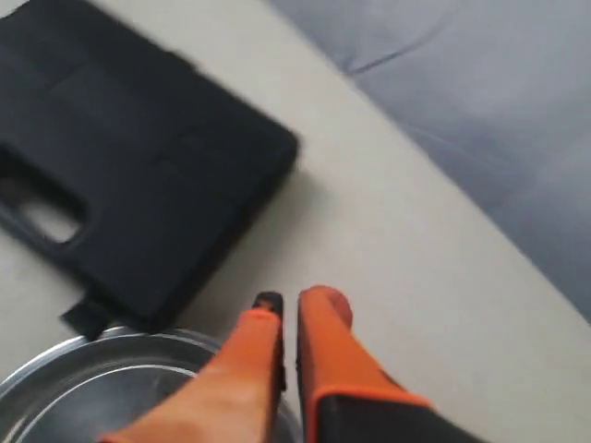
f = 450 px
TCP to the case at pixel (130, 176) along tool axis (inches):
9.3
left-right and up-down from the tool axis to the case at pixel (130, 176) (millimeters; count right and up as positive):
[-122, -32]
